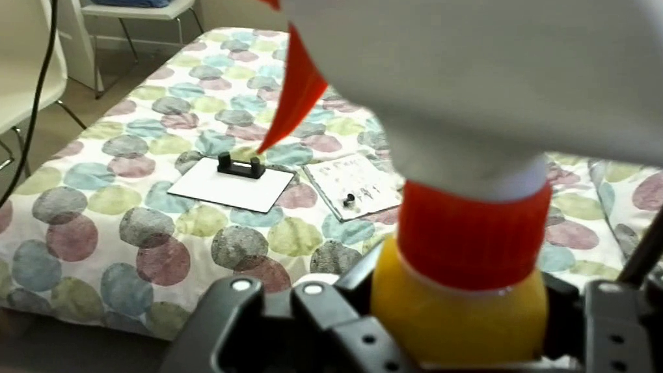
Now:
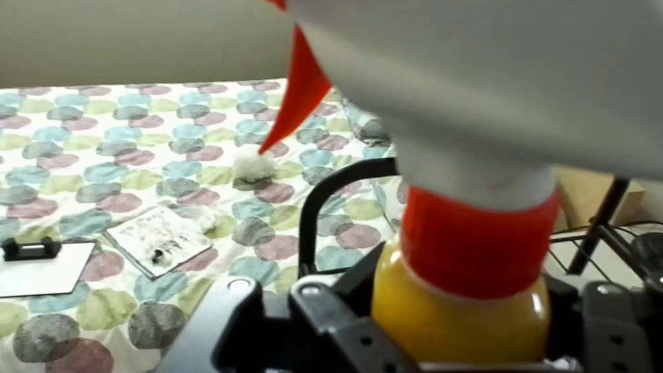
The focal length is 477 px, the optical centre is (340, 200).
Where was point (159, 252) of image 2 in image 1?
[351, 196]
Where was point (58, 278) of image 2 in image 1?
[258, 198]
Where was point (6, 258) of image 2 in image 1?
[219, 169]
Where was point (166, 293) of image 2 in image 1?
[352, 238]
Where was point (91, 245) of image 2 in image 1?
[290, 175]
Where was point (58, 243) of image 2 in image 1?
[263, 166]
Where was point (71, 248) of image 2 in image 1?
[273, 174]
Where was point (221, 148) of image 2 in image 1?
hidden
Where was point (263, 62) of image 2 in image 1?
hidden
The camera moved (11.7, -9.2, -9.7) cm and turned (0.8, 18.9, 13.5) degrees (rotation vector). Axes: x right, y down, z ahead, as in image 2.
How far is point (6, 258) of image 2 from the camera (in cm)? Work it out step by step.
In image 1: (219, 169)
Lens distortion: small
With the camera's turn undone = (219, 169) rotated by (-0.8, -18.9, -13.5) degrees = (26, 226)
Disparity in y = 226 - 258 = -32 px
Pixels from centre = 226 - 200 = 26 px
Depth = (focal length * move down - pixels from centre * move ahead) / disparity = (477 * (-9.2) - 26 * (-9.7)) / (-32) = (-4388.4 - (-252.2)) / (-32) = -4136.2 / (-32) = 129.3 cm
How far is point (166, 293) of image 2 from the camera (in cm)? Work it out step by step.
In image 1: (352, 238)
Lens distortion: small
With the camera's turn undone = (352, 238) rotated by (-0.8, -18.9, -13.5) degrees = (201, 262)
Disparity in x = 201 - 166 = 35 px
Pixels from centre = 201 - 340 = -139 px
Depth = (focal length * move right - pixels from centre * move ahead) / disparity = (477 * 11.7 - (-139) * (-9.7)) / 35 = (5580.9 - 1348.3) / 35 = 4232.6 / 35 = 120.9 cm
